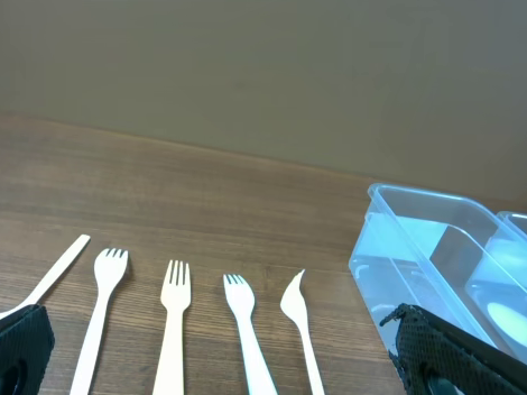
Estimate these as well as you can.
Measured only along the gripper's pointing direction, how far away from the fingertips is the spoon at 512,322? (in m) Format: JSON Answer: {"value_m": 0.19}
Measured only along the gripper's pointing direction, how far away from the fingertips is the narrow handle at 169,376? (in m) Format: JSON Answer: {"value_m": 0.10}
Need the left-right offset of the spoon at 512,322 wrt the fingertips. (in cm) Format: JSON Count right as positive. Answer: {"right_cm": 28}
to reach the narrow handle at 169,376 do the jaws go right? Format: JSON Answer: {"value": false}
